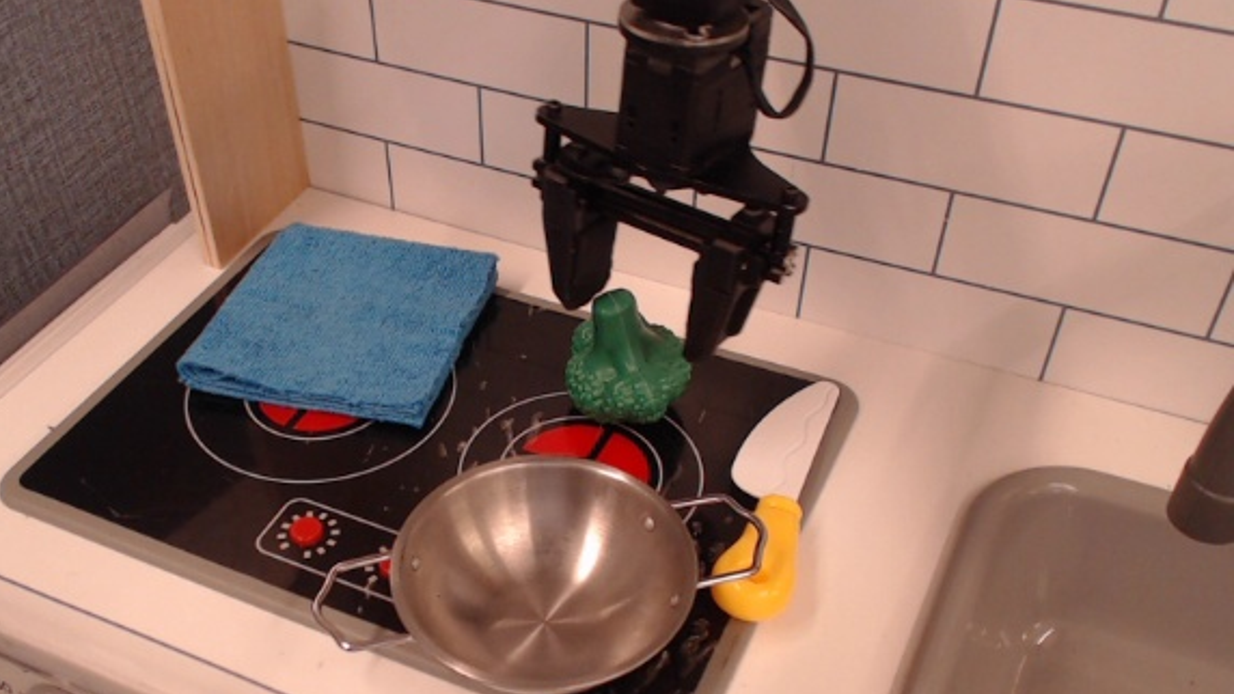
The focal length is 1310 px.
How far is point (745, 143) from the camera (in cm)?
44.2
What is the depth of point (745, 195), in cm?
41.4
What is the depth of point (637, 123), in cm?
42.1
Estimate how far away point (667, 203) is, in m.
0.444
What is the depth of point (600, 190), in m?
0.453
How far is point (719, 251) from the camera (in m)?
0.422
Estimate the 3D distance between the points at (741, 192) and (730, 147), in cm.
3.2
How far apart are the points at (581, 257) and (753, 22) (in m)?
0.101
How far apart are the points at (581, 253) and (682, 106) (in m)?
0.077
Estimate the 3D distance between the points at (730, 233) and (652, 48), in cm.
6.4
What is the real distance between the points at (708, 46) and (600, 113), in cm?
6.9
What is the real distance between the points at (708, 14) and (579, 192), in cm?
8.2
